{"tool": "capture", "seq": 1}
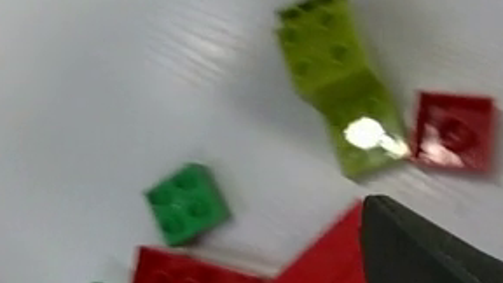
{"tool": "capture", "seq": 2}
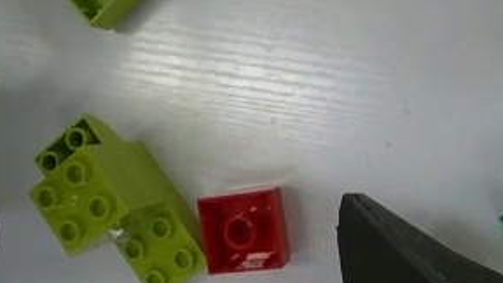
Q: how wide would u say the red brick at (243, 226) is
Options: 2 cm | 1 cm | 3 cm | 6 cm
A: 3 cm
